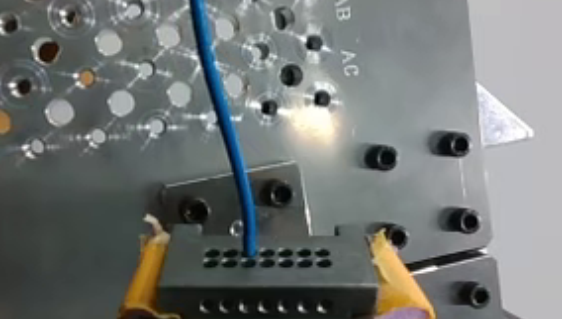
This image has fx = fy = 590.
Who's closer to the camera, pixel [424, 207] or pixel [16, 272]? pixel [16, 272]
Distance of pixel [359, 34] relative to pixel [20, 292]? 0.148 m
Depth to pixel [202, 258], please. 0.116 m
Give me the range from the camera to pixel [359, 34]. 0.218 m
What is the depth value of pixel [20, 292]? 0.196 m
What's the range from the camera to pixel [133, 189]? 0.203 m
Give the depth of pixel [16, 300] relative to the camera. 0.196 m
